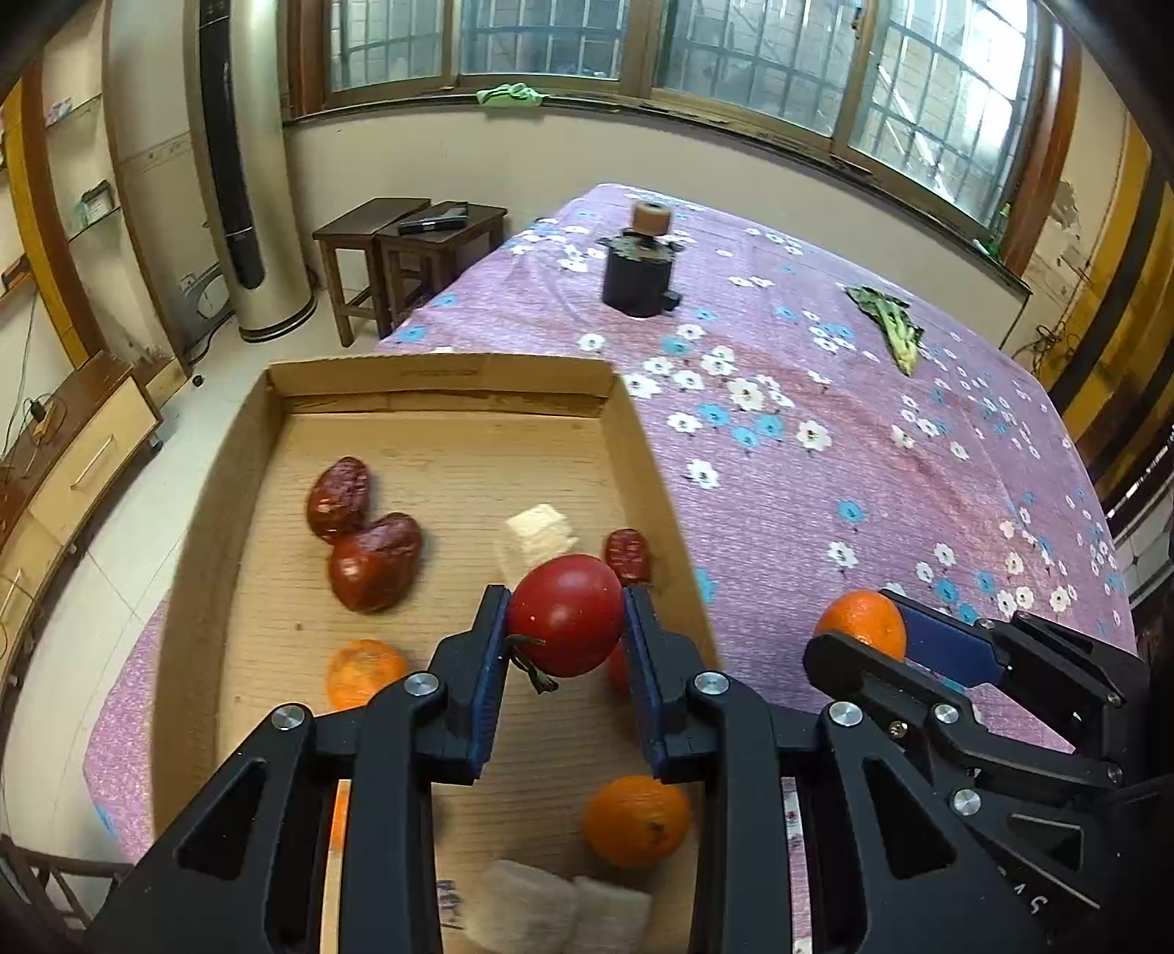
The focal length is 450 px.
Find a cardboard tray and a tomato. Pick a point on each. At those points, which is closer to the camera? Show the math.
Cardboard tray: at (467, 442), depth ≈ 24.2 cm
Tomato: at (569, 604), depth ≈ 10.3 cm
Comparison: 10.3 < 24.2
Closer: tomato
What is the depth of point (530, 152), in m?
1.13
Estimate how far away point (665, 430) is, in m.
0.28
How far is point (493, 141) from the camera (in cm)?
112.3
